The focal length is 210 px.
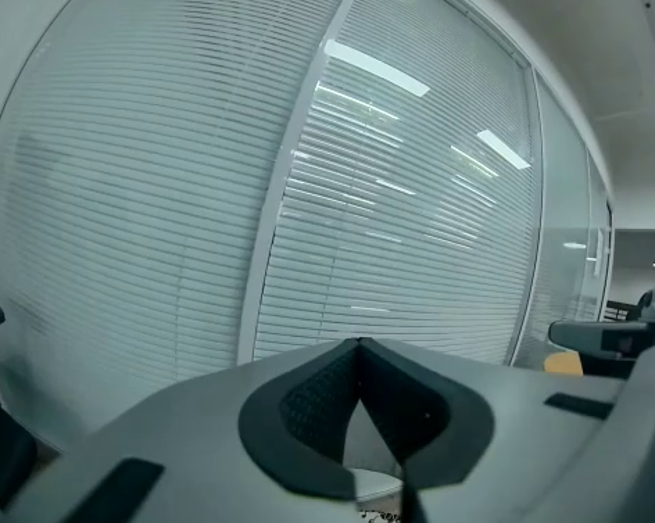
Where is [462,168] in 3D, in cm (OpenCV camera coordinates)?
(42.6, -29.0, 53.9)

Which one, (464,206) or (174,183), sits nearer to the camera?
(174,183)

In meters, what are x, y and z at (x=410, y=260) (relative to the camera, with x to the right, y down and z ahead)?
(0.217, -0.001, 0.526)

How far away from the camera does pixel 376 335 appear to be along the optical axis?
530 millimetres

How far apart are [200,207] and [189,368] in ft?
1.187

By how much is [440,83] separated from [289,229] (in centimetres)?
68.4

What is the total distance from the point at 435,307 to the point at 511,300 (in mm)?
462

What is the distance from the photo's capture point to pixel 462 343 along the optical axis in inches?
24.67

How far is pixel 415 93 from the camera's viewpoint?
46.8 centimetres

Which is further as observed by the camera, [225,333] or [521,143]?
[521,143]

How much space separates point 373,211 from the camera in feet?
1.587

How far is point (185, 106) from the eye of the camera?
34.8 cm

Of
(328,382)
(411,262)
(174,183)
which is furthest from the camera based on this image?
(411,262)

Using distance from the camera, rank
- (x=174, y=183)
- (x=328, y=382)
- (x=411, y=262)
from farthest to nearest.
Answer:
1. (x=411, y=262)
2. (x=174, y=183)
3. (x=328, y=382)

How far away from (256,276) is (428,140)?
58.0 cm

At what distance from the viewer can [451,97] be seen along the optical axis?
1.642ft

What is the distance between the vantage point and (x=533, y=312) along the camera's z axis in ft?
2.358

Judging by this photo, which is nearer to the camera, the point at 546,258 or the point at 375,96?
the point at 375,96

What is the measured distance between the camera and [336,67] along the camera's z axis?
40.7 centimetres

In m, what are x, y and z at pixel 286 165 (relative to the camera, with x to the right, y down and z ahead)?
(-0.092, -0.205, 0.423)

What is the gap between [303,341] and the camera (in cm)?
48.6

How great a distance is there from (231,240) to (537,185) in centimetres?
128.3

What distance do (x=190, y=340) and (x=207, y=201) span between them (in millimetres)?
304
